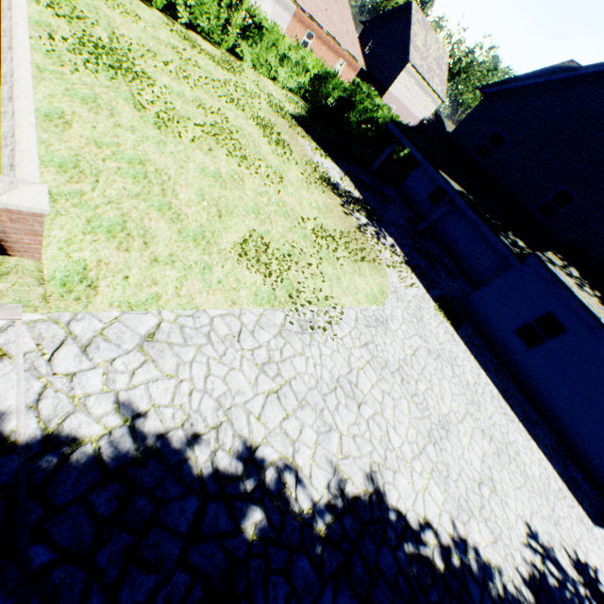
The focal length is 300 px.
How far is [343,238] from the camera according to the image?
10.5 meters

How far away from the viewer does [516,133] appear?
16594 millimetres

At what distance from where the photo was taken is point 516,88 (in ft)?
54.4

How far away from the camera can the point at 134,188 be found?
5.93 m

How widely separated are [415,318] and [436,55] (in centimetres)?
4837

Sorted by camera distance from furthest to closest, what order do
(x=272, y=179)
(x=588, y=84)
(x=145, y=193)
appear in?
(x=588, y=84)
(x=272, y=179)
(x=145, y=193)

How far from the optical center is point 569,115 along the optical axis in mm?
15039

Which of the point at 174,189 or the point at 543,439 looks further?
the point at 543,439

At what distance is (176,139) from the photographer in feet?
26.1

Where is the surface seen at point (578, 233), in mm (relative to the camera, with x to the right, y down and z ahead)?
(13572, -3352, 14797)

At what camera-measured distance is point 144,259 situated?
5.07 meters

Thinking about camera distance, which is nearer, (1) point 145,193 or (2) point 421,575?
(2) point 421,575

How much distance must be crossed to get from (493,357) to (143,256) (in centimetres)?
1306

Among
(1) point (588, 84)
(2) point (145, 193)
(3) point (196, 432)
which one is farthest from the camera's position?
(1) point (588, 84)

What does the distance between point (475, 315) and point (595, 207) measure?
809 centimetres

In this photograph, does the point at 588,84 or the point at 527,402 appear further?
the point at 588,84

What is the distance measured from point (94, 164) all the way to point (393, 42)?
47037 mm

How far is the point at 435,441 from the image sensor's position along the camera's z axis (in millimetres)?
6773

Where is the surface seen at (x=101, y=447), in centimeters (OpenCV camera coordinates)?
(-216, 157, 326)

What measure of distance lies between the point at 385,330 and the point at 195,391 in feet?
18.6

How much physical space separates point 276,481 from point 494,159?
20415mm

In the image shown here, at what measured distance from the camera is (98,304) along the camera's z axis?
4.16 m

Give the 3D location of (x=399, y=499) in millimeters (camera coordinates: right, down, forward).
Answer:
(1684, 3409, 5207)
